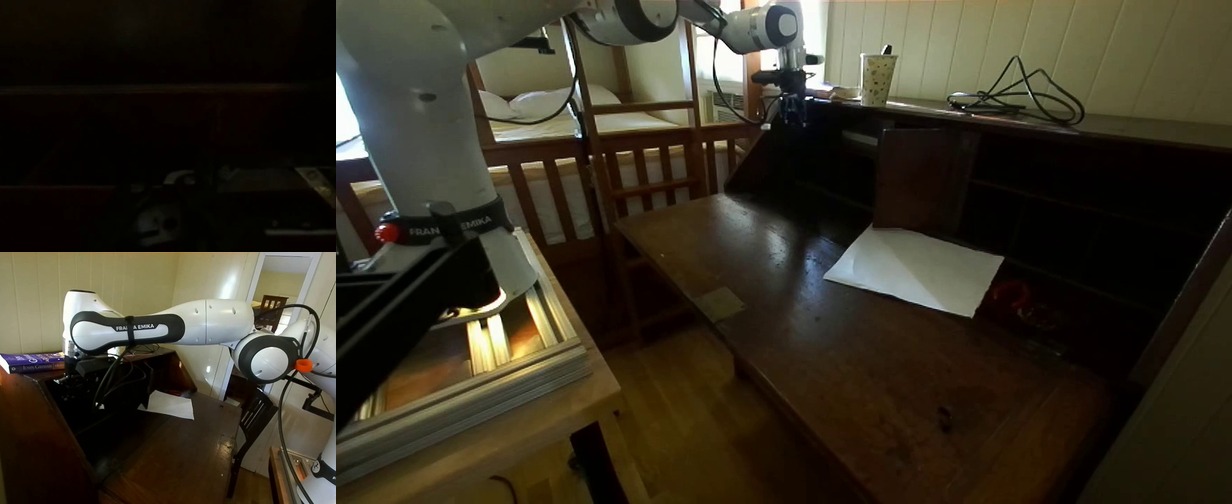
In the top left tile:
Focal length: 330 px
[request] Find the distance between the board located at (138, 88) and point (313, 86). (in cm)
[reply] About 17.2 cm, straight-line.
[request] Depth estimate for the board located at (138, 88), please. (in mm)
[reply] About 332 mm.
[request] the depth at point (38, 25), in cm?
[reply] Its depth is about 32.1 cm.
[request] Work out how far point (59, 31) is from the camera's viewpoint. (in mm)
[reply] Looks like 320 mm.
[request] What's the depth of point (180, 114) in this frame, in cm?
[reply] I'd say 33.3 cm.
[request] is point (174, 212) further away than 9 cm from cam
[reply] Yes.
